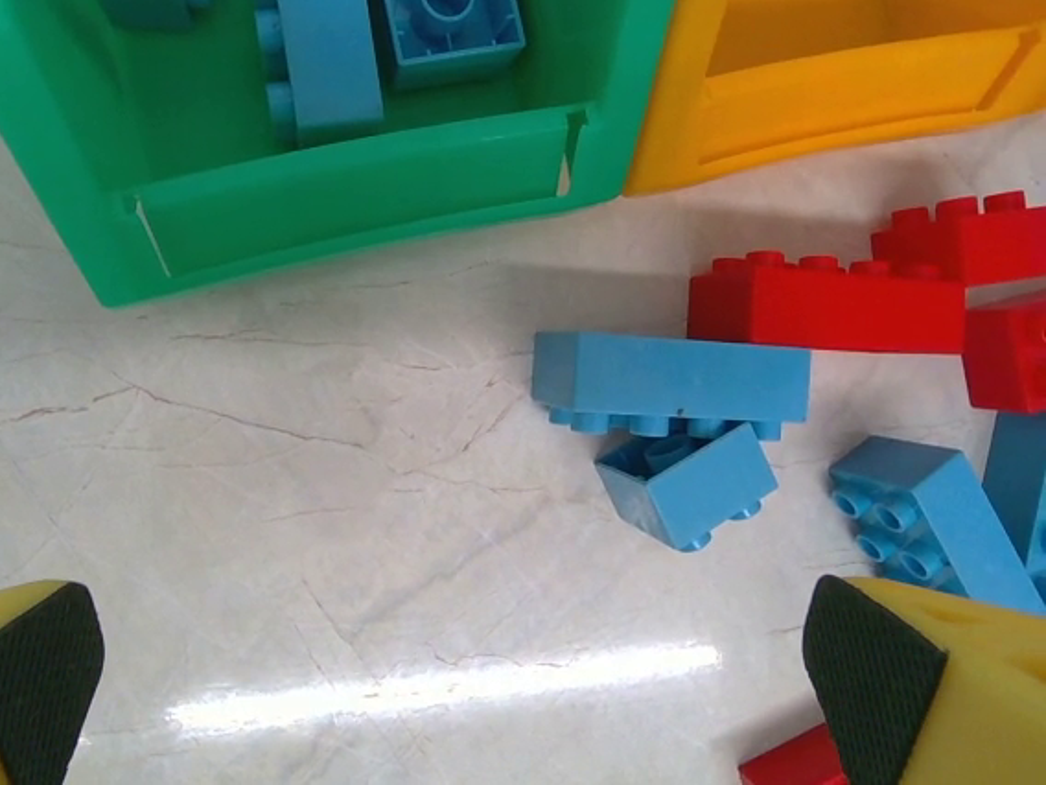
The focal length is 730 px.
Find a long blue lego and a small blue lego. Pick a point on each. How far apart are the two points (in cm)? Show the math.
Long blue lego: pixel (929, 527), depth ≈ 19.1 cm
Small blue lego: pixel (674, 485), depth ≈ 17.5 cm
Gap across the image ≈ 7.5 cm
Depth gap = 19.1 − 17.5 = 1.6 cm
Straight-line distance = √(gap across the image² + depth gap²) = √(7.5² + 1.6²) = 7.7 cm
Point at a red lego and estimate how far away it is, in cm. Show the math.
Pixel: (811, 304)
Edges: (691, 293), (963, 312)
Size in the image = √((963 − 691)² + (312 − 293)²) = 273 px
Physical size ≈ 7.0 cm
Depth = focal length × physical size ÷ size in the image = 730 × 7.0 ÷ 273 = 18.7 cm
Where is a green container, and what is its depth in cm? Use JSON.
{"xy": [144, 144], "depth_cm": 17.7}
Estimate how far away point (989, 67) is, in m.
0.180
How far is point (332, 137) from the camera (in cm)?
16.0
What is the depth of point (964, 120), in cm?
18.9
